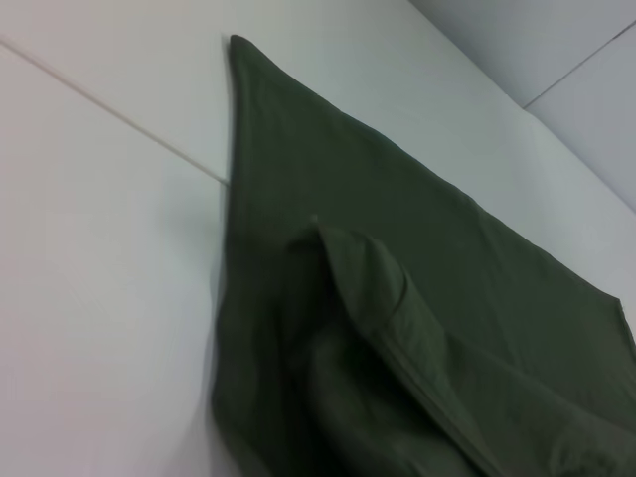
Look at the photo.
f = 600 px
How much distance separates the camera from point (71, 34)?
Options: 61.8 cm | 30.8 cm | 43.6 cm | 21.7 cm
30.8 cm
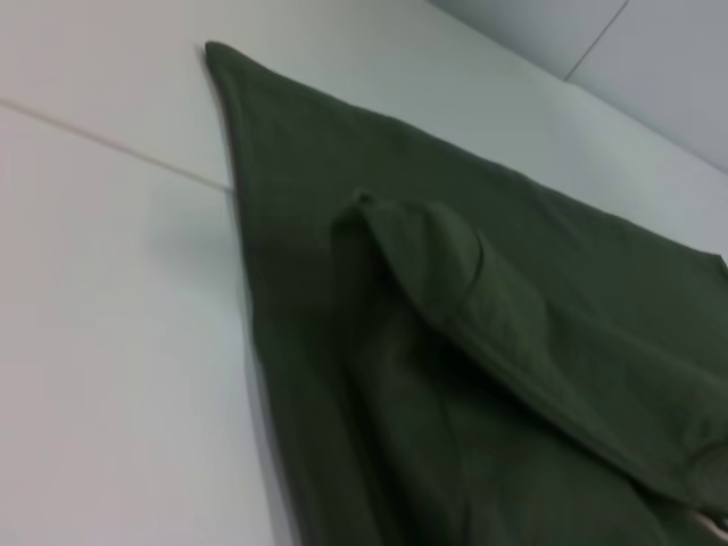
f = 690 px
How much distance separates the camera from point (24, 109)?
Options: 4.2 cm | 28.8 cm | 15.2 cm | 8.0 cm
28.8 cm
